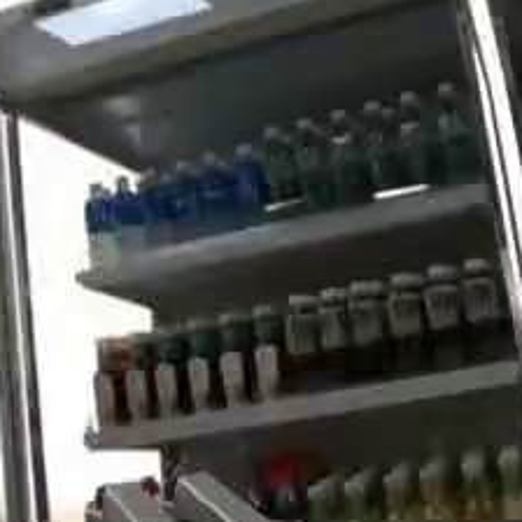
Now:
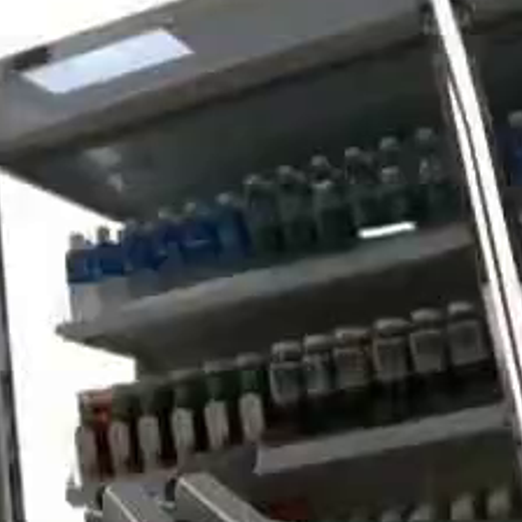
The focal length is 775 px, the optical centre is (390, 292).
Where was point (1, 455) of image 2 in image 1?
[21, 404]
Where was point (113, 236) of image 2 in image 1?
[131, 186]
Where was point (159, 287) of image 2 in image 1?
[177, 239]
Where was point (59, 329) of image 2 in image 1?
[78, 277]
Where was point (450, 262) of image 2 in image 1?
[469, 218]
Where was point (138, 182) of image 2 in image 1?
[157, 133]
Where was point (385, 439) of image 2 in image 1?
[399, 392]
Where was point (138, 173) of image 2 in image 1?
[157, 123]
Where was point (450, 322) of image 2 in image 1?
[466, 279]
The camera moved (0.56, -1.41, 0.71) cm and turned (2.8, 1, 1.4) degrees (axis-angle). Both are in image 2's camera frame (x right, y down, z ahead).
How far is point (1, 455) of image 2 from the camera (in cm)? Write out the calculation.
In image 1: (21, 404)
Lens distortion: small
With the camera's turn undone = (21, 404) rotated by (-2.8, -1, -1.4) degrees = (4, 453)
Shift in x = 4 - 1 = 3 px, too small to triangulate
Depth by eye ~ 224.6 cm
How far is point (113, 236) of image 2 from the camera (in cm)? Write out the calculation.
In image 1: (131, 186)
Lens distortion: small
With the camera's turn undone = (131, 186) rotated by (-2.8, -1, -1.4) degrees = (115, 230)
Shift in y = 230 - 236 = -6 px, too small to triangulate
Depth by eye ~ 169.7 cm
